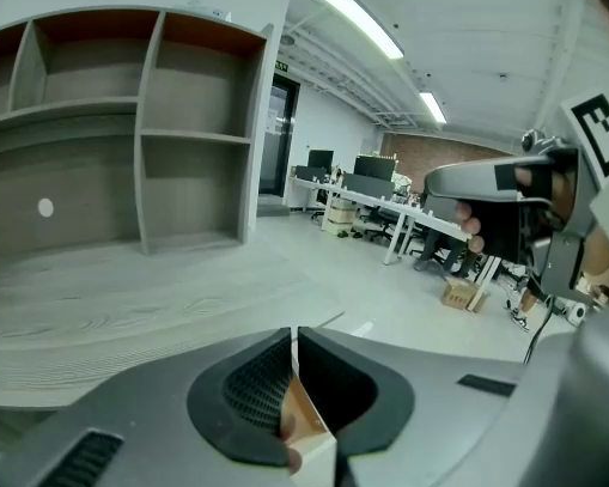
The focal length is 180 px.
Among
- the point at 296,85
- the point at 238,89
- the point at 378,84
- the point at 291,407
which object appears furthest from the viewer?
the point at 296,85

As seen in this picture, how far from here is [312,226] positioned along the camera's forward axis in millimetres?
3274

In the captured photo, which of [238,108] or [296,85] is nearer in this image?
[238,108]

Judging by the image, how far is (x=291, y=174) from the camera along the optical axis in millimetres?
3584

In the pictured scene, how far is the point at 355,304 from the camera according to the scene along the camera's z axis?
4.812 feet

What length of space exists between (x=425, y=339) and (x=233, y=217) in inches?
61.37

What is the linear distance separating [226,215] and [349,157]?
450.9 cm

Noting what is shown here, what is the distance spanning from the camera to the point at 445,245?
2.200 meters

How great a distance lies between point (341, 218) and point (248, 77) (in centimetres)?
266.5

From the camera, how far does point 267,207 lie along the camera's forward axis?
3391 mm

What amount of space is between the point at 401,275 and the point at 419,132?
4.094 meters

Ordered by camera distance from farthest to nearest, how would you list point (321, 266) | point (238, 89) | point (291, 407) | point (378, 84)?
point (378, 84), point (321, 266), point (238, 89), point (291, 407)

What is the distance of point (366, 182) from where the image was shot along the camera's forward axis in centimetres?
232.8

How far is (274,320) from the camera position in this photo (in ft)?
0.866

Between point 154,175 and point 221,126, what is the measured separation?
22.8 cm

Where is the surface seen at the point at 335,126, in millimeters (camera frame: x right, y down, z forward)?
(739, -2662, 3661)

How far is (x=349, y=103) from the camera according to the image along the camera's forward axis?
336.5 centimetres

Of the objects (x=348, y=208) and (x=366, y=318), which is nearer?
(x=366, y=318)

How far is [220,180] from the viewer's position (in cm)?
48.6

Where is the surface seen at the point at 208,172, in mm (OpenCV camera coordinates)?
(-273, -204, 456)

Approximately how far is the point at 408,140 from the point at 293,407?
18.698 ft

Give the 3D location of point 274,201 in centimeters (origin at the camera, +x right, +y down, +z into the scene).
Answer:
(-62.1, -88.1, 367.9)

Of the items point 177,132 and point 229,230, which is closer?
point 177,132
